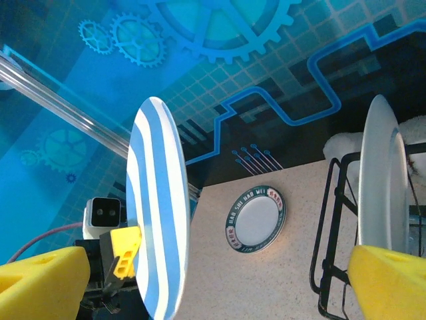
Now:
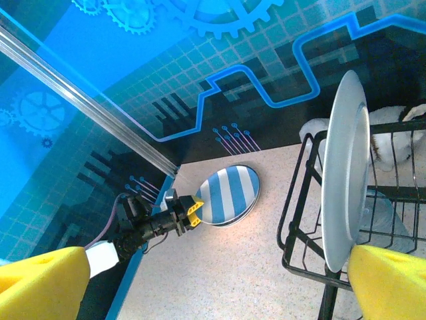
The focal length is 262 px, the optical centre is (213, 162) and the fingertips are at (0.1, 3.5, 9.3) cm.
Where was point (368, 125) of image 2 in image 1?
[403, 150]
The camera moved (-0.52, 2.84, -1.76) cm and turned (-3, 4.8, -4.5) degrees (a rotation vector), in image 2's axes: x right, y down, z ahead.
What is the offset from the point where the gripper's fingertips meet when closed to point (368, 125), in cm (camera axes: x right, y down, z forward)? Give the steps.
Same point in image 1: (403, 150)
Lens distortion: small
Corrected for the turn = (403, 150) rotated by (3, -4.8, 4.5) degrees = (373, 151)
Parallax in y = 151 - 125 = 26 px
Pixels from centre = 151 - 162 = -11 px
Depth = (focal length * move down - pixels from centre * move ahead) / parallax = (262 * 2.84 - (-11) * (-1.76)) / 26 = (744.08 - 19.36) / 26 = 724.72 / 26 = 27.9 cm
Right of the camera: about 16.7 cm
Down from the camera: about -4.1 cm
Offset = (right, down, depth) - fingertips = (16.7, -4.1, 27.9) - (0.1, 3.5, 9.3) = (16.6, -7.6, 18.6) cm
Would closing now pinch that exact spot? no
